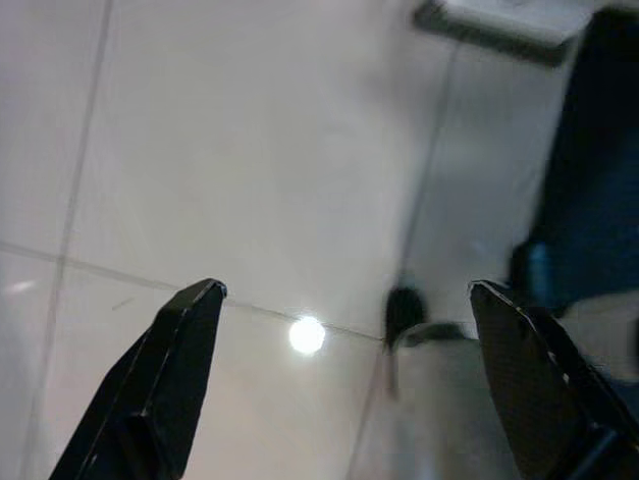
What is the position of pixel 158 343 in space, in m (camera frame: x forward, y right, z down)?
(0.079, -0.031, 0.020)

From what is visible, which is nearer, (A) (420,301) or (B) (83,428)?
(B) (83,428)

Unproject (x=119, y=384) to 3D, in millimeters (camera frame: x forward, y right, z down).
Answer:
(72, -35, 25)

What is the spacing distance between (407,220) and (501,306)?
55.6cm

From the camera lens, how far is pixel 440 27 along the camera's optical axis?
622mm

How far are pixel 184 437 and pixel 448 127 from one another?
63.2 centimetres

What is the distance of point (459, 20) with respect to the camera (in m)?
0.617

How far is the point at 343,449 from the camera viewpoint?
67.1cm

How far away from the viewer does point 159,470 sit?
0.245ft

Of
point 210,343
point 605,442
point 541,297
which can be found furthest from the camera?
point 541,297

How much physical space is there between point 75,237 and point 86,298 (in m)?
0.105

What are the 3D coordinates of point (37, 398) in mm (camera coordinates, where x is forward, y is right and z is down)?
(731, -505, 285)

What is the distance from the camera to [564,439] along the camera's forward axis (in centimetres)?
7.2

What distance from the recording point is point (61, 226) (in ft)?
2.323

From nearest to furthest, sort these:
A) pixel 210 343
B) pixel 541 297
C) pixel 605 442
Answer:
pixel 605 442
pixel 210 343
pixel 541 297

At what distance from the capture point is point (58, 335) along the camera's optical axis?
0.715 meters

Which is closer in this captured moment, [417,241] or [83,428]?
[83,428]

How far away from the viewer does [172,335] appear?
0.080 metres

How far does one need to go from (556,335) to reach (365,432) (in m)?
0.660

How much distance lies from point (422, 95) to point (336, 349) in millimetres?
422

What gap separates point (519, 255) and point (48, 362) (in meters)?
0.811

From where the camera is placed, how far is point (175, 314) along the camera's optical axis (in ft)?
0.280

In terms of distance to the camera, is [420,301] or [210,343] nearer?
[210,343]
